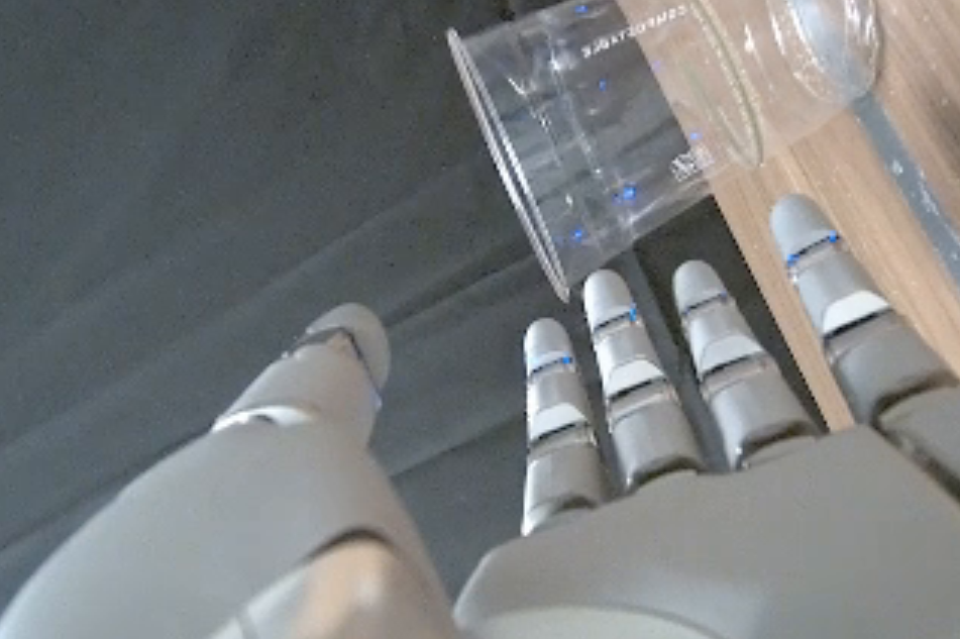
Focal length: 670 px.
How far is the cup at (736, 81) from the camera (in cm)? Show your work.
True size ≈ 12.6 cm
Edges: (497, 169), (876, 31)
Size in the image = √((876 − 497)² + (169 − 31)²) = 403 px
Depth = focal length × true size ÷ size in the image = 670 × 12.6 ÷ 403 = 20.9 cm
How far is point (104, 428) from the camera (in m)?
0.58
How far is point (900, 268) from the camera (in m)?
0.26
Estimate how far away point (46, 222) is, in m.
0.67
